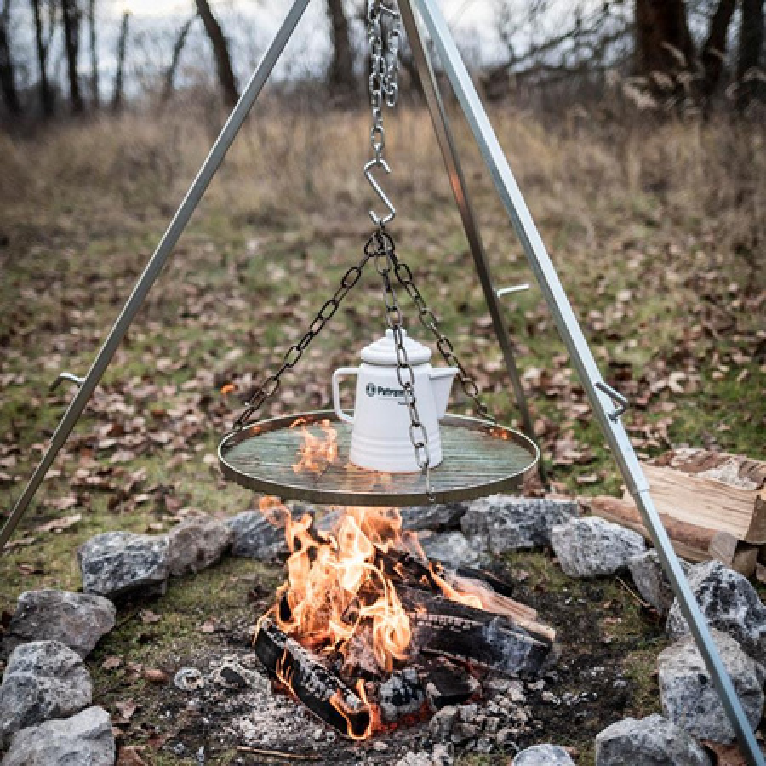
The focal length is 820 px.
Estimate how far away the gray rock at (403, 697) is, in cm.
240.6
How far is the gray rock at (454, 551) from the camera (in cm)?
337.9
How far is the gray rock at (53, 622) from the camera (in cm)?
279.7
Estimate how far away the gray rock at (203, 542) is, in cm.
342.4
